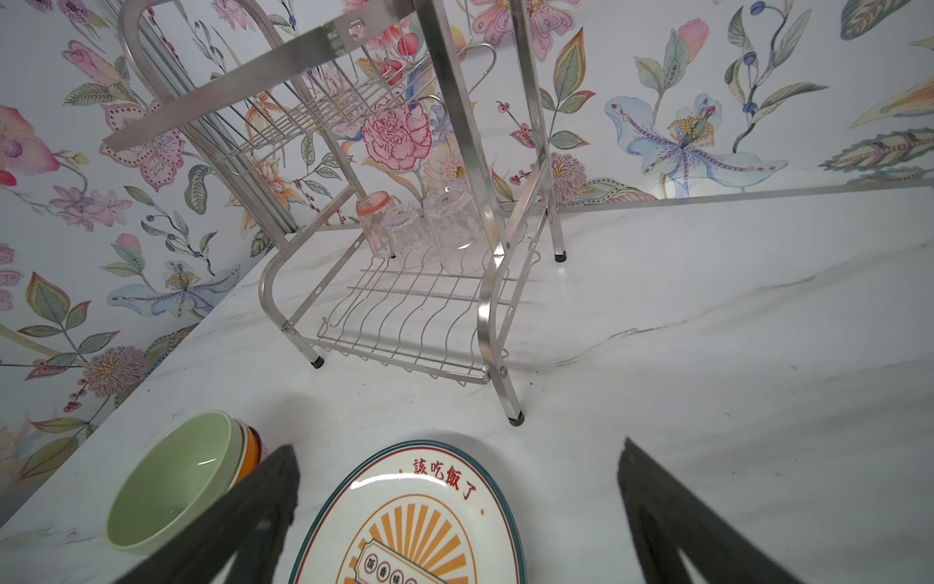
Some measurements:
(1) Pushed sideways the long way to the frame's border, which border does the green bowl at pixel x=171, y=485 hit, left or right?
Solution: right
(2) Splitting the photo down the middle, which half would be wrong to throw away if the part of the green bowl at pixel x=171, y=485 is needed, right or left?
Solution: left
